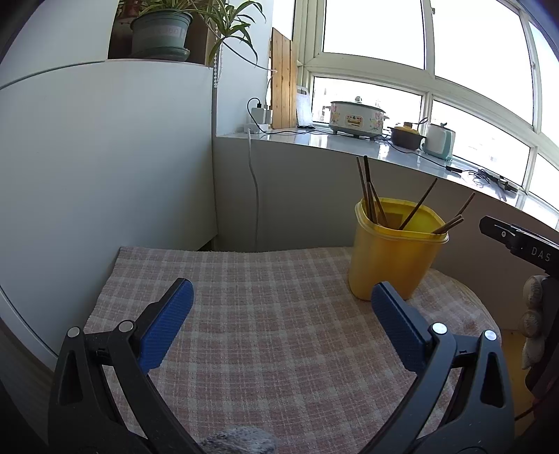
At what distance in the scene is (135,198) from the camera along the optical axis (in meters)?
0.372

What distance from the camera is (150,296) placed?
0.283m

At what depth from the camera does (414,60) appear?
2.437 ft

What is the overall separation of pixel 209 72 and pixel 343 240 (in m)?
0.558

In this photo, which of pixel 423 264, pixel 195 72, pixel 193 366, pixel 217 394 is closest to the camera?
pixel 217 394

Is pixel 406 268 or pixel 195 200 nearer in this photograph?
pixel 406 268

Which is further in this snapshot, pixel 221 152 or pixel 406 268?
pixel 221 152

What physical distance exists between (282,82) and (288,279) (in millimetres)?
794

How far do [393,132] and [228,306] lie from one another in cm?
97.7

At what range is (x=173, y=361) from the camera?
0.200m

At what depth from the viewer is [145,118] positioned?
33.3cm

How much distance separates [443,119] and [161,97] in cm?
129.3

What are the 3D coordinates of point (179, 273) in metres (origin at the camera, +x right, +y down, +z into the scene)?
(-0.174, 0.091, 0.338)

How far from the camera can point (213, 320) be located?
0.884 ft

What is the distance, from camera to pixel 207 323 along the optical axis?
26.2 centimetres

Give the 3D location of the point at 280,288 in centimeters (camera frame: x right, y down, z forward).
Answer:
(0.0, 10.8, 33.4)

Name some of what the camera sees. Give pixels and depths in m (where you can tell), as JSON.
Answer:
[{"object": "yellow plastic holder", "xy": [391, 254], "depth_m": 0.256}, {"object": "white cabinet wall", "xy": [104, 167], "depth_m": 0.285}, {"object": "checked cloth", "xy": [265, 314], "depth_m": 0.288}, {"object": "potted plant", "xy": [162, 33]}]

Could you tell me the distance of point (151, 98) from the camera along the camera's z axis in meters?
0.327
